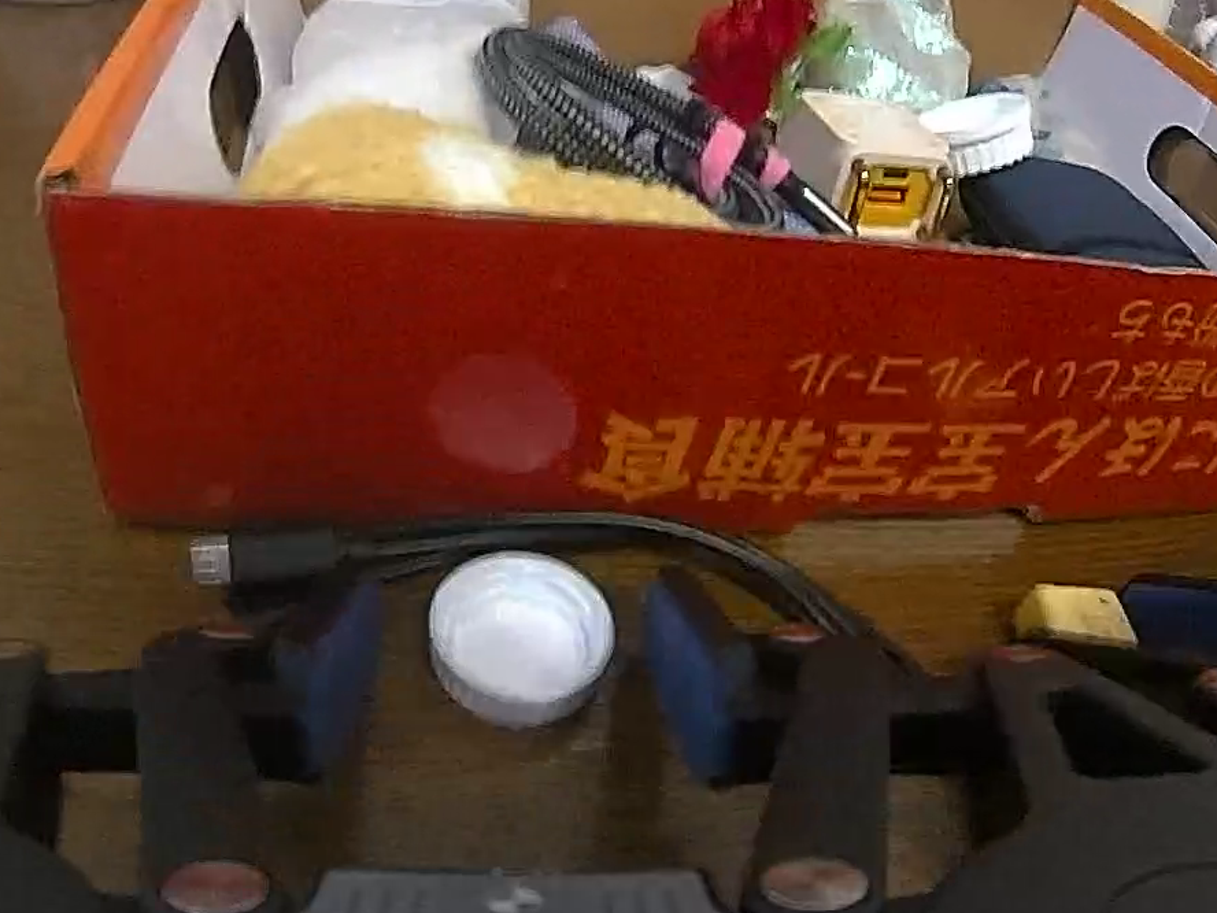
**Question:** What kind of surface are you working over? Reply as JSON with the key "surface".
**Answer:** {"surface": "brown wooden tabletop"}

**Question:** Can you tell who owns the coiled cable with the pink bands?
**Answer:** No, I can't tell from the photo who owns that cable.

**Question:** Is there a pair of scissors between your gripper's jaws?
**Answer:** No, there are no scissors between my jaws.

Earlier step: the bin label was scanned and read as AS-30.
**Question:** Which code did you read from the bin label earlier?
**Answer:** AS-30

**Question:** I need the width of the white bottle cap at column 522, row 643.
**Answer:** Best guess: 3.0 cm.

